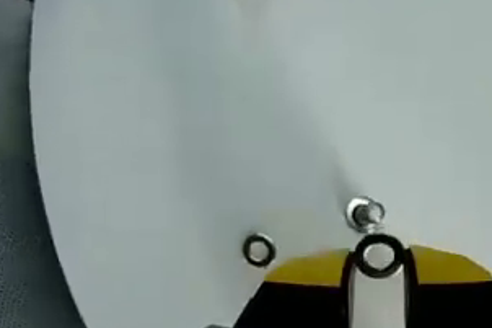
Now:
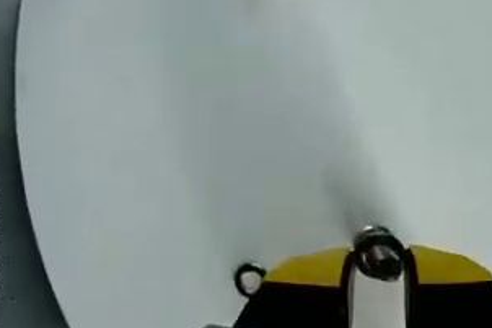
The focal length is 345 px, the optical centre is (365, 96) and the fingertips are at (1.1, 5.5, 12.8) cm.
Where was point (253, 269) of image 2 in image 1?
[260, 245]
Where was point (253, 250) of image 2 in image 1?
[262, 229]
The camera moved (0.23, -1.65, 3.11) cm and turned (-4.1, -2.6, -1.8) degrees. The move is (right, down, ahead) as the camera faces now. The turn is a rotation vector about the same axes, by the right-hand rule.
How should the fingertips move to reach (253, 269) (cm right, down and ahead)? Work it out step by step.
In image 1: (260, 245)
Lens distortion: too large to triangulate
Depth ≈ 14.8 cm
Right of the camera ≈ -5.5 cm
Down from the camera ≈ 8.5 cm
From the fingertips = (right, down, depth) − fingertips = (-5.5, 8.5, 14.8) − (1.1, 5.5, 12.8) = (-6.6, 3.0, 2.0) cm
If I closed now, would that point be between the fingertips? no
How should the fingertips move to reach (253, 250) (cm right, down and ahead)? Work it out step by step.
In image 1: (262, 229)
Lens distortion: too large to triangulate
Depth ≈ 15.1 cm
Right of the camera ≈ -5.5 cm
Down from the camera ≈ 7.5 cm
From the fingertips = (right, down, depth) − fingertips = (-5.5, 7.5, 15.1) − (1.1, 5.5, 12.8) = (-6.6, 2.0, 2.3) cm
If I closed now, would that point be between the fingertips? no
